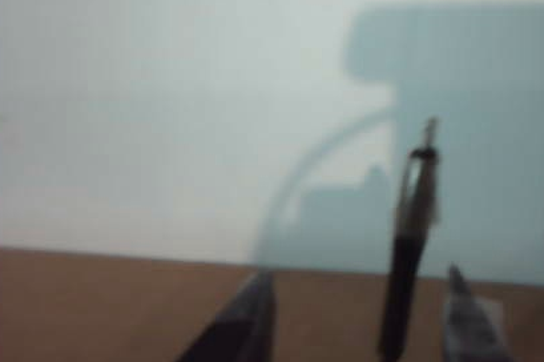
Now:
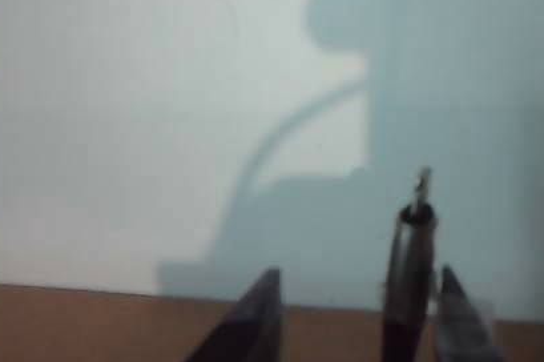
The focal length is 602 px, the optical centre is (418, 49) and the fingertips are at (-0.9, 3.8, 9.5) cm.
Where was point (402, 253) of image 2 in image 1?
[412, 181]
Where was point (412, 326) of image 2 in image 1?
[417, 239]
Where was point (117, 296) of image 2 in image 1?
[165, 262]
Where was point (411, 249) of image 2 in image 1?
[420, 177]
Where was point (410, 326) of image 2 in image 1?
[415, 240]
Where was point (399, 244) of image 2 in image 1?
[409, 175]
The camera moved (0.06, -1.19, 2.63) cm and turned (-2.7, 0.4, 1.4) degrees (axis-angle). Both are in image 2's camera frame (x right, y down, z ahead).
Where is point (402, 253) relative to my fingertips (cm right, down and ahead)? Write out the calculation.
Match in image 1: (412, 181)
Lens distortion: small
Corrected for the turn = (412, 181) rotated by (2.7, -0.4, -1.4) degrees = (411, 152)
Shift in y = 152 - 253 = -101 px
Pixels from centre = 152 - 49 = 103 px
Depth = (focal length × move down - pixels from centre × move ahead) / shift = (602 × (-1.19) - 103 × 2.63) / (-101) = (-716.38 - 270.89) / (-101) = -987.27 / (-101) = 9.8 cm
Right of the camera = (x - centre x) × depth / focal length = (402 - 418) × 9.8 / 602 = -0.3 cm
Down from the camera = (y - centre y) × depth / focal length = (253 - 49) × 9.8 / 602 = 3.3 cm
From the fingertips = (right, down, depth) - fingertips = (-0.3, 3.3, 9.8) - (-0.9, 3.8, 9.5) = (0.6, -0.5, 0.3) cm
Would the fingertips close on that exact spot? yes
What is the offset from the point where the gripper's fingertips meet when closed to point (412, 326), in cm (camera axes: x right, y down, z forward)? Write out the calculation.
Match in image 1: (417, 239)
Lens distortion: small
Corrected for the turn = (417, 239) rotated by (2.7, -0.4, -1.4) degrees = (417, 208)
Shift in y = 208 - 326 = -118 px
Pixels from centre = 208 - 49 = 159 px
Depth = (focal length × move down - pixels from centre × move ahead) / shift = (602 × (-1.19) - 159 × 2.63) / (-118) = (-716.38 - 418.17) / (-118) = -1134.55 / (-118) = 9.6 cm
Right of the camera = (x - centre x) × depth / focal length = (412 - 418) × 9.6 / 602 = -0.1 cm
Down from the camera = (y - centre y) × depth / focal length = (326 - 49) × 9.6 / 602 = 4.4 cm
From the fingertips = (right, down, depth) - fingertips = (-0.1, 4.4, 9.6) - (-0.9, 3.8, 9.5) = (0.8, 0.6, 0.1) cm
Would the fingertips close on that exact spot? yes
